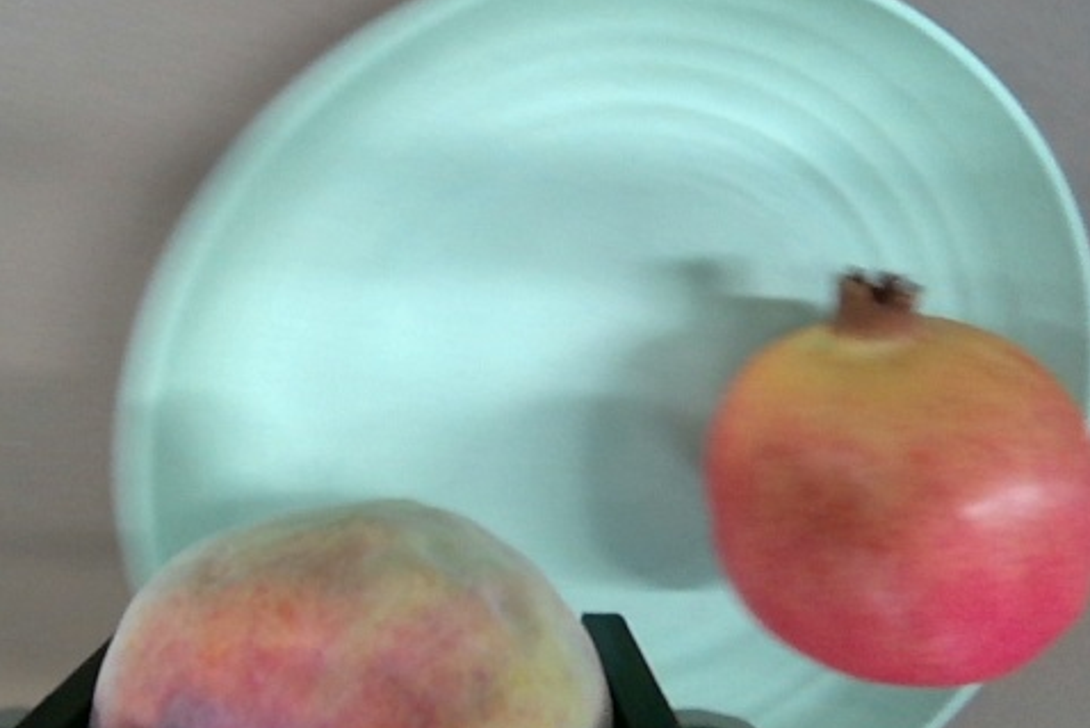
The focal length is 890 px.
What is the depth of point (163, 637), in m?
0.115
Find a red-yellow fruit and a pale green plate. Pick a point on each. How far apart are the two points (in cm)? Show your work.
Red-yellow fruit: at (906, 482), depth ≈ 16.3 cm
Pale green plate: at (502, 181), depth ≈ 20.0 cm
Gap in the image plane ≈ 9.5 cm
Depth gap = 20.0 - 16.3 = 3.7 cm
Total distance = √(gap in the image plane² + depth gap²) = √(9.5² + 3.7²) = 10.2 cm
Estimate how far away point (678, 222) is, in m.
0.210
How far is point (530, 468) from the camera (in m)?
0.220
